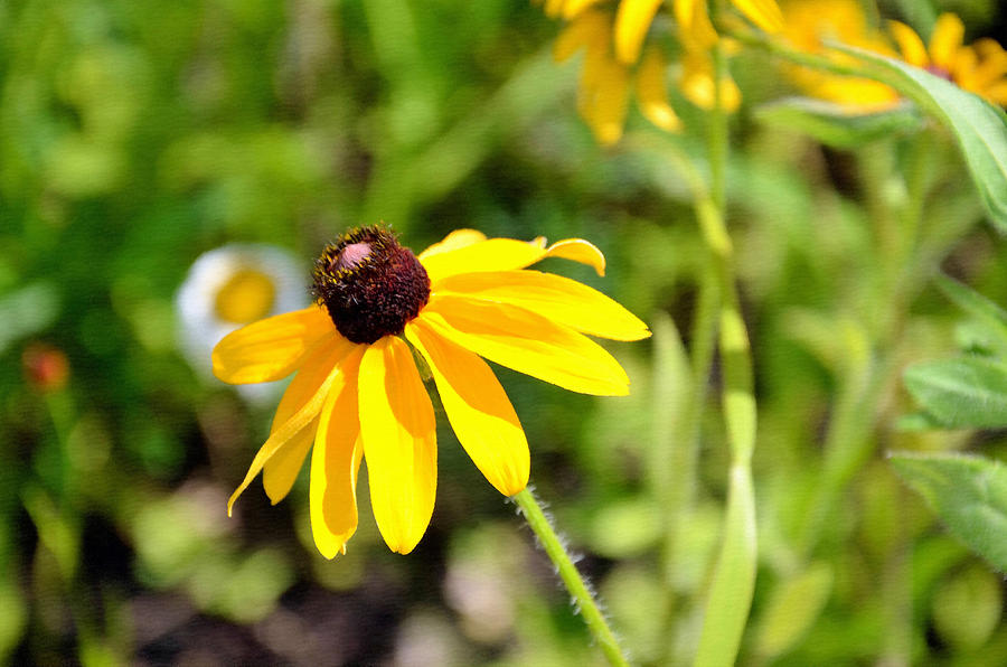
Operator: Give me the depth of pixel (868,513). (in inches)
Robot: 11.3
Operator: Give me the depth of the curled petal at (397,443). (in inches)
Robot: 6.5
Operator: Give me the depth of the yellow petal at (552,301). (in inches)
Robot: 6.8
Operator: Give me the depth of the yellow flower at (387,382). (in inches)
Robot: 6.8
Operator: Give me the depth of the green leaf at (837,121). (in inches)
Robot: 8.0
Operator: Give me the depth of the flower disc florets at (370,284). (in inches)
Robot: 6.9
